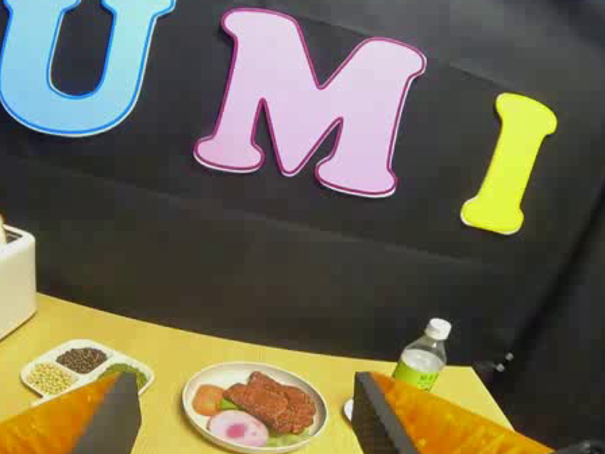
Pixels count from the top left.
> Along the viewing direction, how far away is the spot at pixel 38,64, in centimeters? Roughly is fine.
About 65 cm
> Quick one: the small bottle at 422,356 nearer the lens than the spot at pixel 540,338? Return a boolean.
True
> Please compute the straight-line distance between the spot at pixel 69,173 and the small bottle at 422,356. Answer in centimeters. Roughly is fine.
About 68 cm
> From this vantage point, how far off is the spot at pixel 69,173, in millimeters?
About 730 mm
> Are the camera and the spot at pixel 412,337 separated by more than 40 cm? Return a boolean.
True
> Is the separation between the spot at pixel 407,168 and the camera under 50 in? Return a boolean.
True
